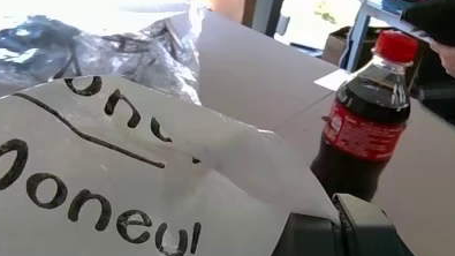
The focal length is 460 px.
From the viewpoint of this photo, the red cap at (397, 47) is 0.323 m away.
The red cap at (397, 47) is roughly 0.029 m across.
